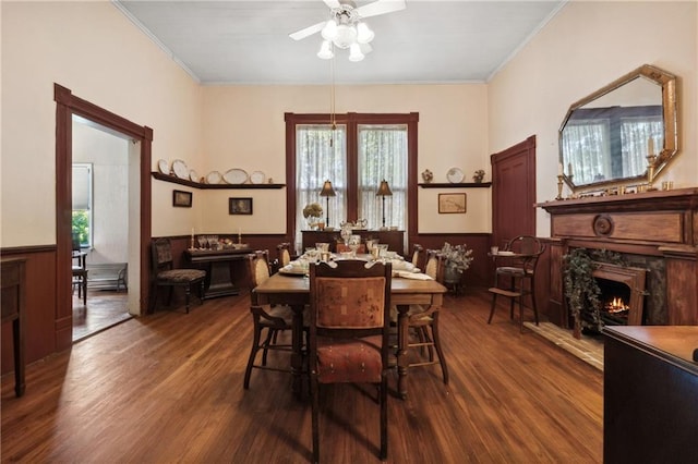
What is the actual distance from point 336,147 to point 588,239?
415cm

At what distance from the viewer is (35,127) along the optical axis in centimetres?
279

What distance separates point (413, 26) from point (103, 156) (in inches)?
224

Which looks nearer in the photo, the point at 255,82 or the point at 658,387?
the point at 658,387

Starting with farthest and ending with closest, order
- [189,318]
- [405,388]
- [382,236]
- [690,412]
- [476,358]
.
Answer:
1. [382,236]
2. [189,318]
3. [476,358]
4. [405,388]
5. [690,412]

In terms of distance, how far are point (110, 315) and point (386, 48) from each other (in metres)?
5.37

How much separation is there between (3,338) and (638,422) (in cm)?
392

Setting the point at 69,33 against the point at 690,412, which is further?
the point at 69,33

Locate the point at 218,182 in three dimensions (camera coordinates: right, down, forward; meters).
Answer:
(-2.45, -0.93, 5.96)

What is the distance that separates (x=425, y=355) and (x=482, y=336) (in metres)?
0.86

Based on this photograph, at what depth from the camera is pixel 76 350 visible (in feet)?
10.0

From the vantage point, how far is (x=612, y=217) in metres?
2.93

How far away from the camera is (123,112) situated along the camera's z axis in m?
3.92

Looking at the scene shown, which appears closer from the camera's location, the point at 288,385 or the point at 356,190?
the point at 288,385

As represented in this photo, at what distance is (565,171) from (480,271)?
260 centimetres

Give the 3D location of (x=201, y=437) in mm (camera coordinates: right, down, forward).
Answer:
(-840, 1169, 1805)

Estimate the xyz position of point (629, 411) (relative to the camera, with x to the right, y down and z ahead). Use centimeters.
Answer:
(92, 59, 104)

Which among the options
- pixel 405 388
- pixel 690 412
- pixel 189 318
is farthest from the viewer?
pixel 189 318

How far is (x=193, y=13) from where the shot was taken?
398 centimetres

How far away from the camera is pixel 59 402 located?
7.04ft

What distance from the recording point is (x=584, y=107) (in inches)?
135

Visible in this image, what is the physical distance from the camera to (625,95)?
114 inches

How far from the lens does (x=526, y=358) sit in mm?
2852
